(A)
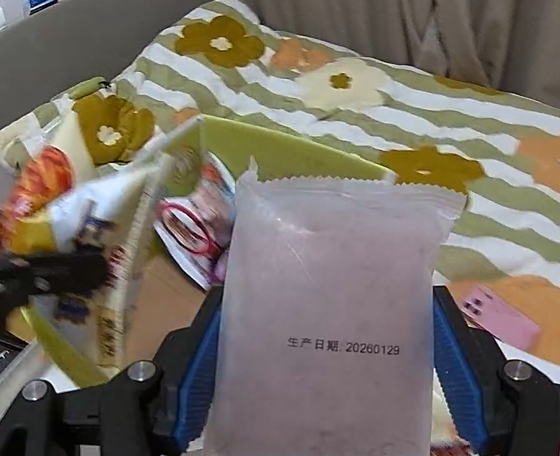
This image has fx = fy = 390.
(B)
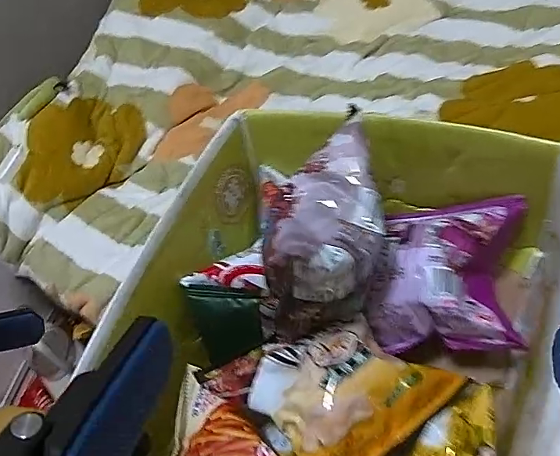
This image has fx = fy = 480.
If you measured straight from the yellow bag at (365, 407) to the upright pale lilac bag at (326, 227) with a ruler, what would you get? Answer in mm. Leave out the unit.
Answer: 93
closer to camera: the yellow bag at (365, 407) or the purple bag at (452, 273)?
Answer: yellow bag
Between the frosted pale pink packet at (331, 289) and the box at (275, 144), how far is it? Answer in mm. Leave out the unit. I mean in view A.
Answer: 313
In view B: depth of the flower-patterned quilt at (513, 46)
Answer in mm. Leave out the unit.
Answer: 725
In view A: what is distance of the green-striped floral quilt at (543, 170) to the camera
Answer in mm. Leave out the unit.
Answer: 706
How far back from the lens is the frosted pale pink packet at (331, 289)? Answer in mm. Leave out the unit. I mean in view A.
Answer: 101
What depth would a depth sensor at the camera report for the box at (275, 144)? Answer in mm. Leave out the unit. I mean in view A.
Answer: 396
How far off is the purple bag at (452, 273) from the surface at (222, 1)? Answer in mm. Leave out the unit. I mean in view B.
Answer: 922
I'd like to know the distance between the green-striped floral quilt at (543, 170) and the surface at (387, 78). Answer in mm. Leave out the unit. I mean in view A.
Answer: 507
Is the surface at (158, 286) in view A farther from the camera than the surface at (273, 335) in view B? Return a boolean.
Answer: true
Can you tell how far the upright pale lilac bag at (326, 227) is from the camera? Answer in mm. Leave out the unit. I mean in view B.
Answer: 234
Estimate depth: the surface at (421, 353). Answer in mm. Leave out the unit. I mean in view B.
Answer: 297
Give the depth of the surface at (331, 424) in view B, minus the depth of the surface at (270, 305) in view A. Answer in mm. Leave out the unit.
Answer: 121
